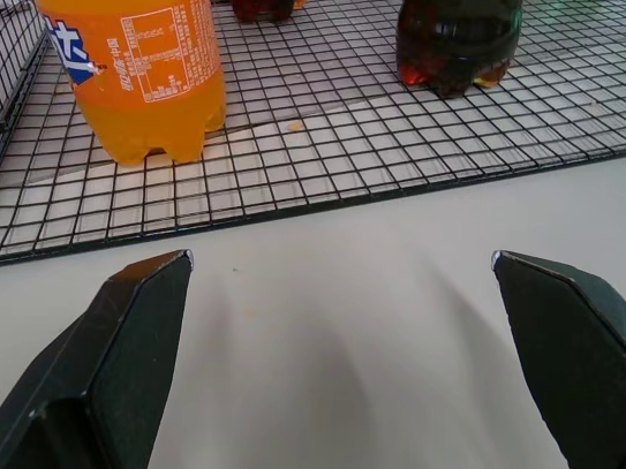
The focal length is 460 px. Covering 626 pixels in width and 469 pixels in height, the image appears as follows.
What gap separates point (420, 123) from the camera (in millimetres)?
224

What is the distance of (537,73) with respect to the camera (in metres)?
0.267

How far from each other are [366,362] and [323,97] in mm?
157

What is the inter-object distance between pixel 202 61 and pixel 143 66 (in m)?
0.024

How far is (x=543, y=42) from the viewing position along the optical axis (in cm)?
29.7

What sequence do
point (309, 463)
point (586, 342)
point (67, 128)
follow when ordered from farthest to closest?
point (67, 128) → point (309, 463) → point (586, 342)

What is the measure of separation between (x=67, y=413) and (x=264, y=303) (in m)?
0.091

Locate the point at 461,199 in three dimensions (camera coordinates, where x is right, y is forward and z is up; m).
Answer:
(0.060, 0.186, 0.014)

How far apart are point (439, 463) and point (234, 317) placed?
72 millimetres

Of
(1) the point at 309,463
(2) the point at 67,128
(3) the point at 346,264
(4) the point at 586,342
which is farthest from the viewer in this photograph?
(2) the point at 67,128

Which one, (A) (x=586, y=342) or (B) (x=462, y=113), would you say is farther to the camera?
(B) (x=462, y=113)

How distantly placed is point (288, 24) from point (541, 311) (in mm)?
288

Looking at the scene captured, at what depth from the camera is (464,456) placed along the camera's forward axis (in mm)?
112

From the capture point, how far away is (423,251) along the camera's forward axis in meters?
0.164

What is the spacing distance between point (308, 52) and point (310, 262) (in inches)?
6.81

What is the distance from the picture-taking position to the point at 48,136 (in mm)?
219

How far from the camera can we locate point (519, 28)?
8.72 inches

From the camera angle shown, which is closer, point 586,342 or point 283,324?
point 586,342

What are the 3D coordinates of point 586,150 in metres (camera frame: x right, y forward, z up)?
(0.124, 0.207, 0.038)

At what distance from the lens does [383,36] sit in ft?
0.990

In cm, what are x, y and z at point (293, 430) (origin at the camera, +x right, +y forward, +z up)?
(-0.5, 11.8, -5.1)

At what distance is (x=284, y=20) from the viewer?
311 millimetres

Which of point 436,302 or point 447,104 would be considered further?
point 447,104
